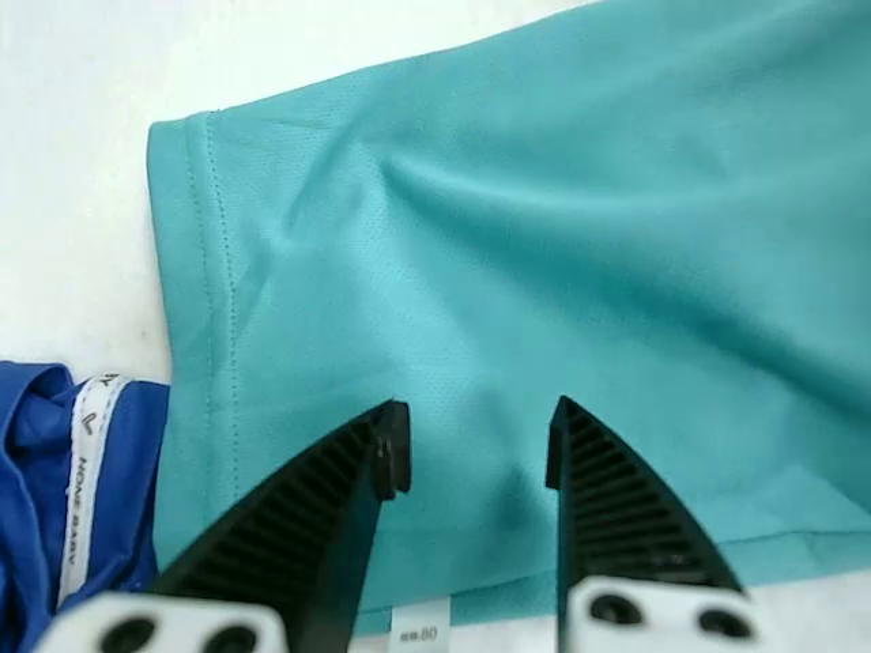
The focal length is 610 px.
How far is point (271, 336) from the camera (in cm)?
17.4
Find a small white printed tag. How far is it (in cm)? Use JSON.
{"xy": [415, 629], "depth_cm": 14.6}
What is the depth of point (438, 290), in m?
0.17
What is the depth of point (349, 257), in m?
0.18
